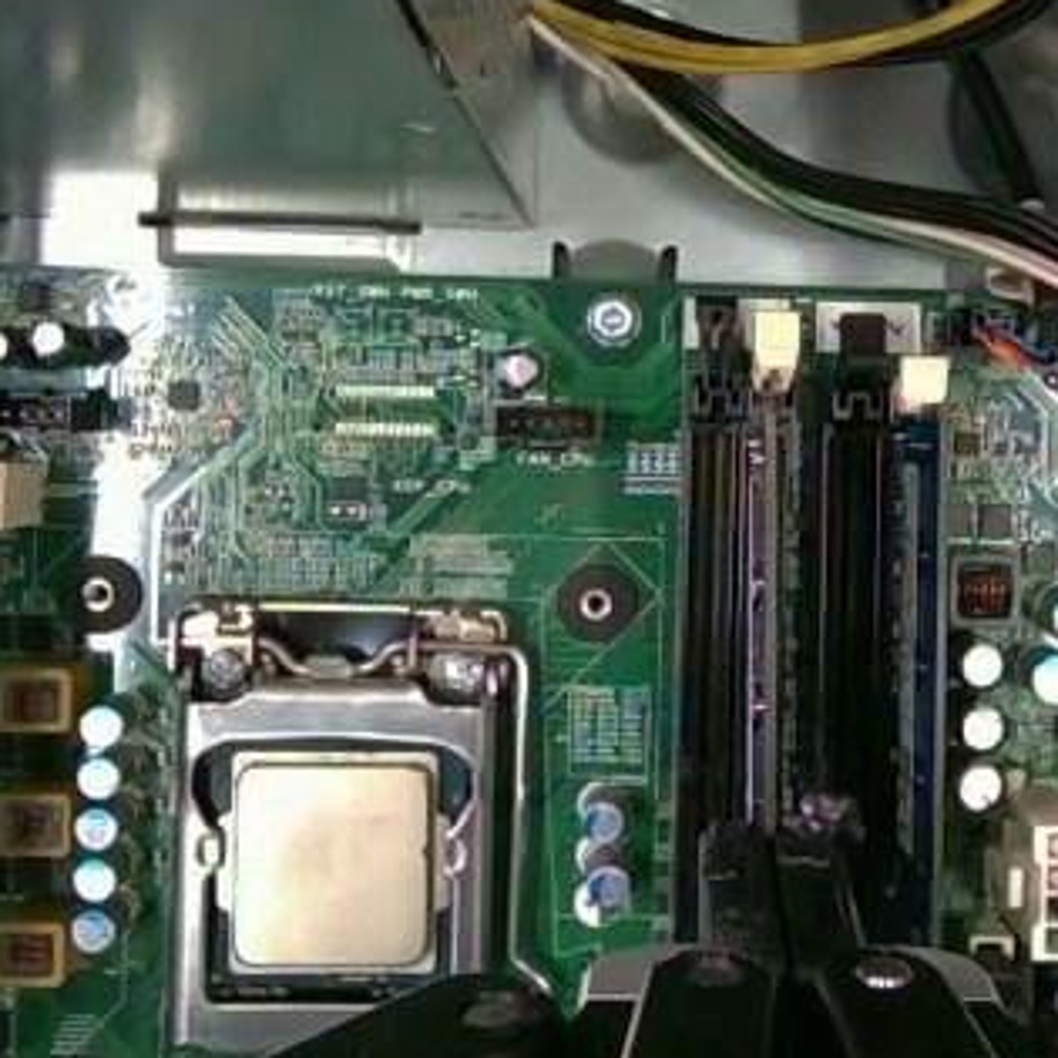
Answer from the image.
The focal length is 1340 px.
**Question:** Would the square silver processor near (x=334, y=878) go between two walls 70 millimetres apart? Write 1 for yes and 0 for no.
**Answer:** 1

